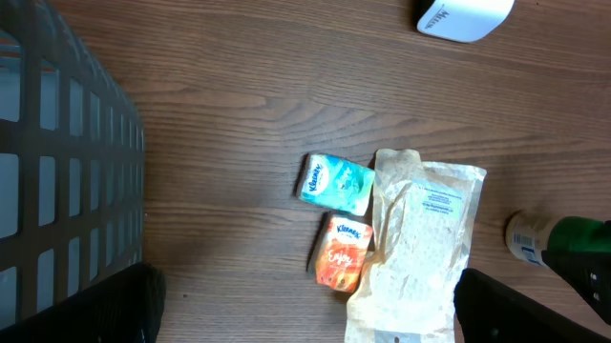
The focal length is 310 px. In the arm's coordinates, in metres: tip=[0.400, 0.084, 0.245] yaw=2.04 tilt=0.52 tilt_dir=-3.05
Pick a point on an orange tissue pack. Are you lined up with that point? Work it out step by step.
Orange tissue pack: at (338, 256)
Going straight down, the gripper lands at: (259, 207)
Offset right in the picture ≈ 0.083 m
Offset up in the picture ≈ -0.052 m
Picture right, in the arm's axes = (cos(yaw), sin(yaw)) = (cos(2.04), sin(2.04)) = (-0.452, 0.892)
Picture up, in the arm's axes = (-sin(yaw), cos(yaw)) = (-0.892, -0.452)
Move = offset right × picture right + offset up × picture up = 0.083 × (-0.452, 0.892) + (-0.052) × (-0.892, -0.452) = (0.009, 0.098) m
New position = tip + move = (0.400, 0.084) + (0.009, 0.098) = (0.409, 0.182) m
Length of the move = √(0.009² + 0.098²) = 0.098 m
Lined up (within 0.02 m)? 0.098 ≥ 0.02, so no
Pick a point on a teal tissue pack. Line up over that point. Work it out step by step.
Teal tissue pack: at (336, 182)
Going straight down, the gripper lands at: (259, 207)
Offset right in the picture ≈ 0.079 m
Offset up in the picture ≈ 0.027 m
Picture right, in the arm's axes = (cos(yaw), sin(yaw)) = (cos(2.04), sin(2.04)) = (-0.452, 0.892)
Picture up, in the arm's axes = (-sin(yaw), cos(yaw)) = (-0.892, -0.452)
Move = offset right × picture right + offset up × picture up = 0.079 × (-0.452, 0.892) + 0.027 × (-0.892, -0.452) = (-0.060, 0.058) m
New position = tip + move = (0.400, 0.084) + (-0.060, 0.058) = (0.340, 0.142) m
Length of the move = √((-0.060)² + 0.058²) = 0.083 m
Lined up before the move (within 0.02 m)? 0.083 ≥ 0.02, so no
